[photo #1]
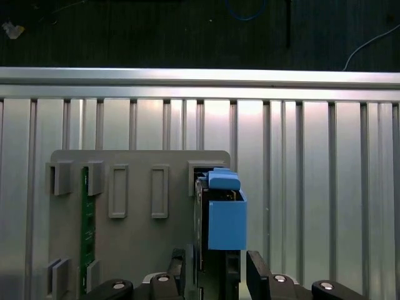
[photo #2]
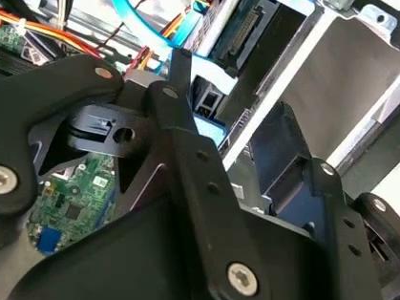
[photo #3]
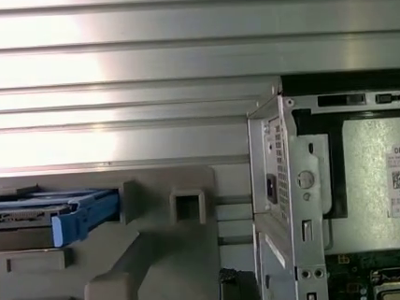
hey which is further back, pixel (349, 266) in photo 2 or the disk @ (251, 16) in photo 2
disk @ (251, 16) in photo 2

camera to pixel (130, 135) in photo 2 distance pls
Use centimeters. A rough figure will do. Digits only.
11

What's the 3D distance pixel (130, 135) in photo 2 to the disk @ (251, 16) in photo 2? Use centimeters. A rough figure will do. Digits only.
9

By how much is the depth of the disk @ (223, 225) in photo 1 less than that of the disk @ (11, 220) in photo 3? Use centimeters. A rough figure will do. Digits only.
8

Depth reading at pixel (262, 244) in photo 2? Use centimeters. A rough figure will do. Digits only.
9

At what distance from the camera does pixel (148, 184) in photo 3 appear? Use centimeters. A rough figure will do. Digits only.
36

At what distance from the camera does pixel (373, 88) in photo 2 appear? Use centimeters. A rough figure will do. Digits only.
19

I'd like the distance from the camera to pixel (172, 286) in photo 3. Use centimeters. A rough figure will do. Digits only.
36

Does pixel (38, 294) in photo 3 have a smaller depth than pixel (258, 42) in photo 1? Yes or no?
yes

